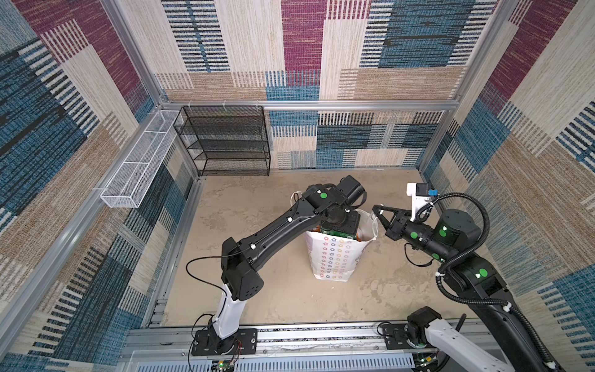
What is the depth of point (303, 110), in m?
1.03
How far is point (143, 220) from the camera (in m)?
0.85
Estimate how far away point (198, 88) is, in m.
0.92
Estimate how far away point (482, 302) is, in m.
0.44
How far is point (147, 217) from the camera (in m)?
0.87
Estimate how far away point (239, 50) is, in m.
0.82
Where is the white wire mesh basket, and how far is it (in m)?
(127, 188), 0.712 m
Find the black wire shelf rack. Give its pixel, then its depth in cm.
(221, 140), 112.6 cm
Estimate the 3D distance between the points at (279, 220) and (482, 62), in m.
0.94
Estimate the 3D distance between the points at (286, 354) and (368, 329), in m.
0.28
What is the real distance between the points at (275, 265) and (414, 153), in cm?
90.6
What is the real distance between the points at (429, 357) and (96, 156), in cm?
113.8
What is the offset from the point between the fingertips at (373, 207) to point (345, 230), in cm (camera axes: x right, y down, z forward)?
-6.8, 6.7, 3.2
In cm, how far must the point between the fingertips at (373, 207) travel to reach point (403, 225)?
11.1
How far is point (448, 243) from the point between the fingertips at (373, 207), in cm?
20.0
